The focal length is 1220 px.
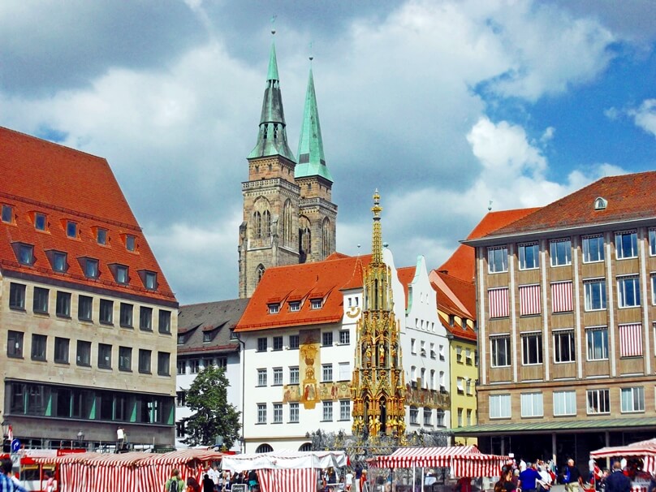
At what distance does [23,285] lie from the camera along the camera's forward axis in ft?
216

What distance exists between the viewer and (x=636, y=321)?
6384 cm

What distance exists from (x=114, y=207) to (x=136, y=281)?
5777 mm

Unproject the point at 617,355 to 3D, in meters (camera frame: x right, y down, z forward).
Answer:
(15.23, 5.74, 64.19)

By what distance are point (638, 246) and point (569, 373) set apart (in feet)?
25.3

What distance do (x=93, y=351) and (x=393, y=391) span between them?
27.2m

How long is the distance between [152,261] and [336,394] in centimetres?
1458

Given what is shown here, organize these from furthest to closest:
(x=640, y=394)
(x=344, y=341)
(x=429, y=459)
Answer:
(x=344, y=341)
(x=640, y=394)
(x=429, y=459)

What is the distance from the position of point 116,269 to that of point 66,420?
10040mm

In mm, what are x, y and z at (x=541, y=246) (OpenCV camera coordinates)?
(11836, 22, 67500)

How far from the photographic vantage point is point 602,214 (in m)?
65.8

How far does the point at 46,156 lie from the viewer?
74.7 m

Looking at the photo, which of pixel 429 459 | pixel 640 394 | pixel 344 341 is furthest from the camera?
pixel 344 341

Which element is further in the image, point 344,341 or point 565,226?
point 344,341

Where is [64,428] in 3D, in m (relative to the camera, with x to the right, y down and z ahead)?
(-14.39, 9.95, 66.62)

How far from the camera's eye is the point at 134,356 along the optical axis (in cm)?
7206

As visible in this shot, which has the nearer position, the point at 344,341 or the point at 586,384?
the point at 586,384

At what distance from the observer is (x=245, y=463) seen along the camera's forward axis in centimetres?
3997

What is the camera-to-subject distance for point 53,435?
65.9 metres

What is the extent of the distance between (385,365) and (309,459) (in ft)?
31.2

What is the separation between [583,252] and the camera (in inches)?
2606

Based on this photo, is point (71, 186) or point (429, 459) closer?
point (429, 459)

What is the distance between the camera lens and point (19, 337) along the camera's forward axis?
65250 mm
